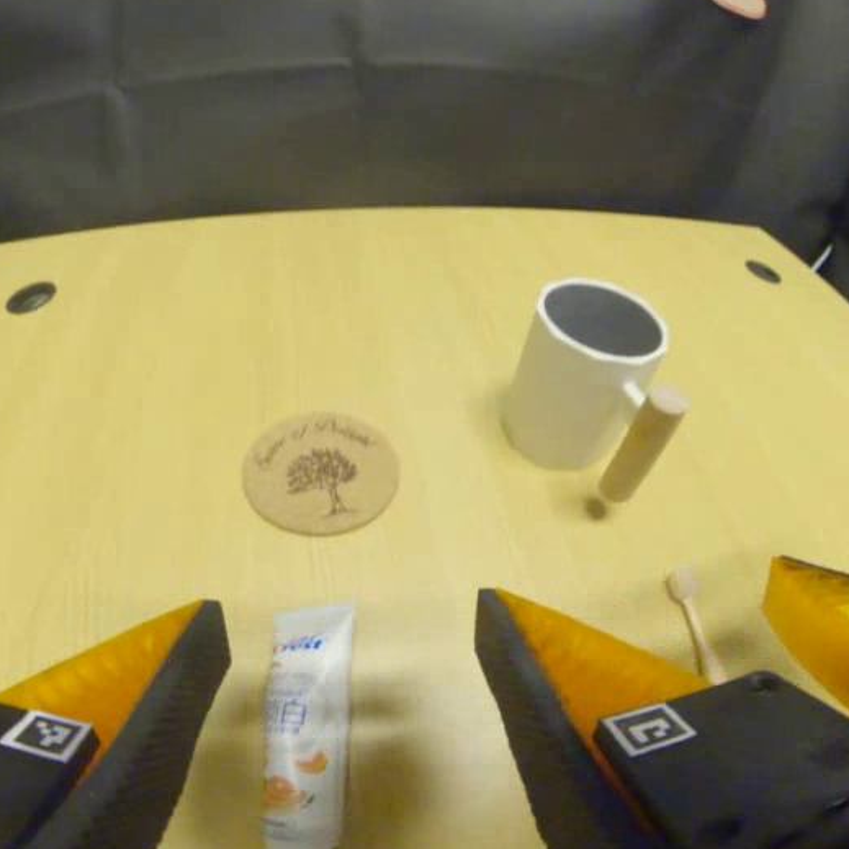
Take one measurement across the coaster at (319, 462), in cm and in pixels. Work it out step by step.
Real size ≈ 10.2 cm
Edge pixels: (242, 474), (398, 474)
Apparent size = 398 - 242 = 156 px
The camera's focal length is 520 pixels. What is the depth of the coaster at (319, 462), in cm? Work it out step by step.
Depth = focal length · real size / apparent size = 520 · 10.2 / 156 = 34.0 cm
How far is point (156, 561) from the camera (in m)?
0.28
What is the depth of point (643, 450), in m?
0.25
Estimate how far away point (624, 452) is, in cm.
26.7
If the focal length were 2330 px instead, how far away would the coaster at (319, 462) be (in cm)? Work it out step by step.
Depth = focal length · real size / apparent size = 2330 · 10.2 / 156 = 152.3 cm
